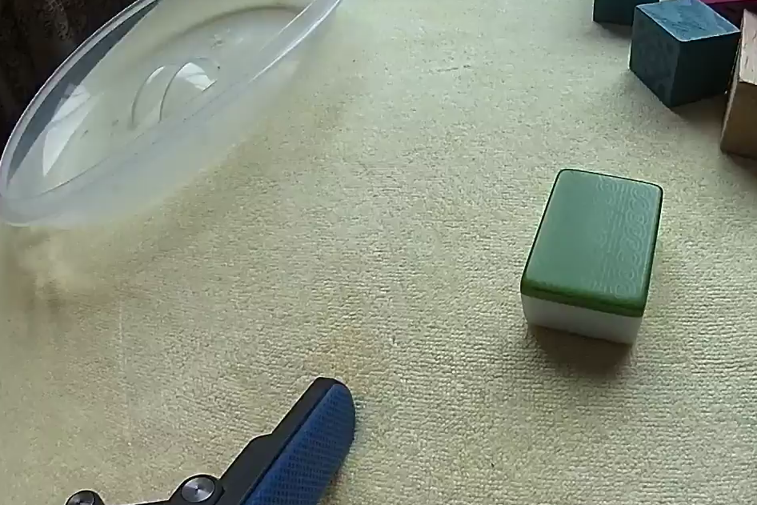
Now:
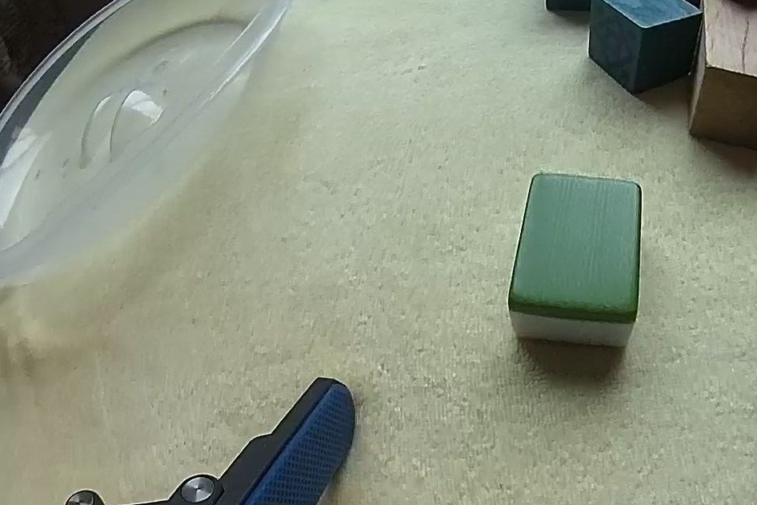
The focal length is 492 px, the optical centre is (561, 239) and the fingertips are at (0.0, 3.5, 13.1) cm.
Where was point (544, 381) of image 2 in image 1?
[549, 369]
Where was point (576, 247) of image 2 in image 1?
[592, 240]
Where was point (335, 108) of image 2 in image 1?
[378, 99]
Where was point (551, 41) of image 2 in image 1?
[595, 51]
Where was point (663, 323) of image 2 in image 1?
[673, 326]
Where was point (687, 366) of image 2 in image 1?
[693, 369]
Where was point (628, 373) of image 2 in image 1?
[633, 370]
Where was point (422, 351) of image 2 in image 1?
[433, 328]
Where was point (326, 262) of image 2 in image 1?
[353, 237]
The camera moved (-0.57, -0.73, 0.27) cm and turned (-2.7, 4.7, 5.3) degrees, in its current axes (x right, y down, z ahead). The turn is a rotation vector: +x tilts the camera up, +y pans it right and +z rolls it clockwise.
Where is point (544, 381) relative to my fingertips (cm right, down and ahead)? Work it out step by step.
Same point in image 1: (549, 369)
Lens distortion: small
Without the rotation = (549, 369) rotated by (2.7, -4.7, -5.3) degrees = (520, 347)
Parallax in y = 347 - 381 = -34 px
Pixels from centre = 347 - 239 = 108 px
Depth = (focal length · move down - pixels from centre · move ahead) / parallax = (492 · (-0.73) - 108 · 0.27) / (-34) = (-359.16 - 29.16) / (-34) = -388.32 / (-34) = 11.4 cm
Right of the camera = (x - centre x) · depth / focal length = (544 - 561) · 11.4 / 492 = -0.4 cm
Down from the camera = (y - centre y) · depth / focal length = (381 - 239) · 11.4 / 492 = 3.3 cm
Offset = (right, down, depth) - fingertips = (-0.4, 3.3, 11.4) - (0.0, 3.5, 13.1) = (-0.4, -0.2, -1.7) cm
Between the fingers? yes
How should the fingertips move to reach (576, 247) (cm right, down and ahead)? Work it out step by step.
Same point in image 1: (592, 240)
Lens distortion: small
Without the rotation = (592, 240) rotated by (2.7, -4.7, -5.3) degrees = (551, 216)
Parallax in y = 216 - 247 = -31 px
Pixels from centre = 216 - 239 = -23 px
Depth = (focal length · move down - pixels from centre · move ahead) / parallax = (492 · (-0.73) - (-23) · 0.27) / (-31) = (-359.16 - (-6.21)) / (-31) = -352.95 / (-31) = 11.4 cm
Right of the camera = (x - centre x) · depth / focal length = (576 - 561) · 11.4 / 492 = 0.3 cm
Down from the camera = (y - centre y) · depth / focal length = (247 - 239) · 11.4 / 492 = 0.2 cm
Offset = (right, down, depth) - fingertips = (0.3, 0.2, 11.4) - (0.0, 3.5, 13.1) = (0.3, -3.3, -1.7) cm
Between the fingers? no
